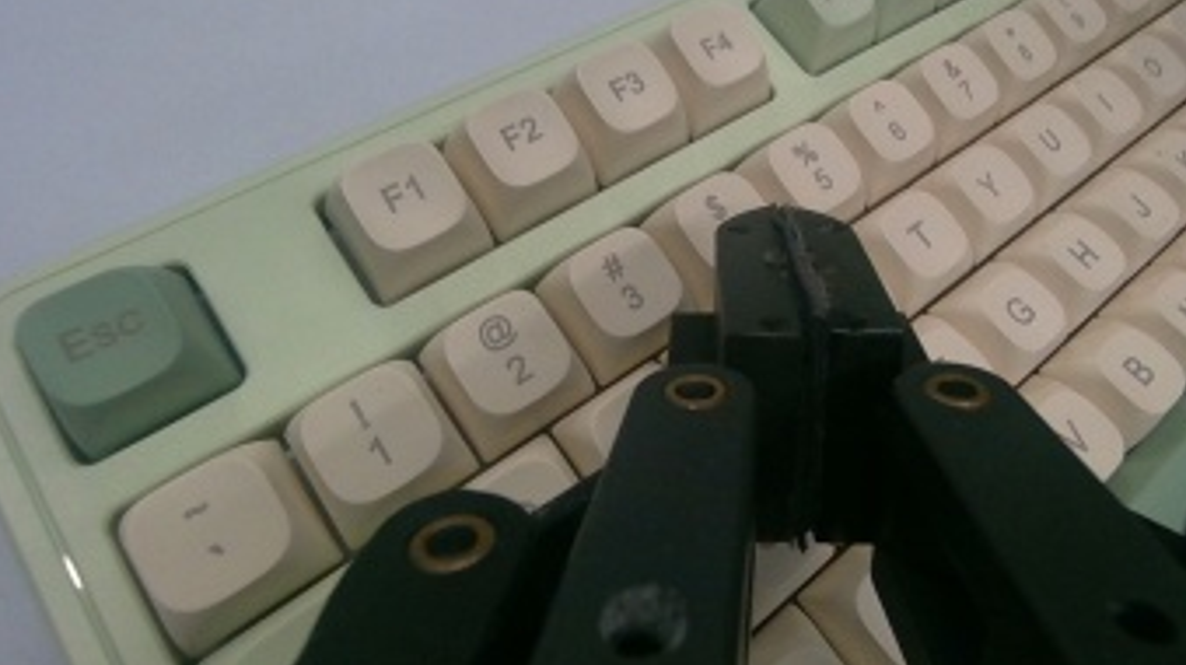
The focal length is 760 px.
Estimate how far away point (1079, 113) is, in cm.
14.7
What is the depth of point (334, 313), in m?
0.10
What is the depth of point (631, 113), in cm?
11.8
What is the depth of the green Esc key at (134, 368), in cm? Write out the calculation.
Real size: about 1.9 cm
Endpoints: (88, 282), (165, 424)
Apparent size = sqrt((165 - 88)^2 + (424 - 282)^2) = 162 px
Depth = focal length * real size / apparent size = 760 * 1.9 / 162 = 8.9 cm
